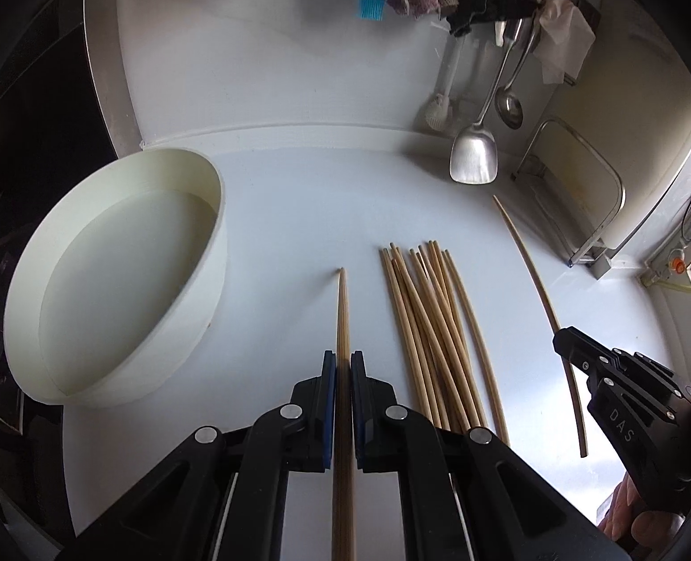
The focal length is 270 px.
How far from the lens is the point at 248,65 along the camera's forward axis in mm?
272

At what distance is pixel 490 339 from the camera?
24.3 cm

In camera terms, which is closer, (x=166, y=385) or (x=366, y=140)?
(x=166, y=385)

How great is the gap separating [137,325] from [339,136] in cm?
37.1

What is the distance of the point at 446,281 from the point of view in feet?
0.89

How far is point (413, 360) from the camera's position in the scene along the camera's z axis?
0.719 ft

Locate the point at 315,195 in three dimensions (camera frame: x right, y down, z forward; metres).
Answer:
(-0.037, -0.106, 0.328)

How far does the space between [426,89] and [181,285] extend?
1.374 feet

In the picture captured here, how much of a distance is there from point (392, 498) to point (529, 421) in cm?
15.2

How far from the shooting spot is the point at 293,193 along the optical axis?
32.5 cm

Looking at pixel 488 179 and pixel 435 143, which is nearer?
pixel 488 179

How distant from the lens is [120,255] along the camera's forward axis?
21.8 centimetres

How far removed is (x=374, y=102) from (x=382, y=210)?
0.611 feet

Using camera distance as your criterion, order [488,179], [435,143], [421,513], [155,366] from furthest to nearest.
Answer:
[435,143], [488,179], [155,366], [421,513]

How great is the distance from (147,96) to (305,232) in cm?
34.2

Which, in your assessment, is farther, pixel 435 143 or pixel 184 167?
pixel 435 143

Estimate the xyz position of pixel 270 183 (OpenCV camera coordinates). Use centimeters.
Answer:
(-9.7, -12.8, 33.4)

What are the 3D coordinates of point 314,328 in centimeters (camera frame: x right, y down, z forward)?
(-2.6, 4.1, 23.0)

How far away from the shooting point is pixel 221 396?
18.6 centimetres

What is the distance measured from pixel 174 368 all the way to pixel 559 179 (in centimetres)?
58.9

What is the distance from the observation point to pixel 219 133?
34.3cm

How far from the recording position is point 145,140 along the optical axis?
31.8cm

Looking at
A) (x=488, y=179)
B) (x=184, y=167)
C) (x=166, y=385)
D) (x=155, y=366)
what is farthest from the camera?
(x=488, y=179)
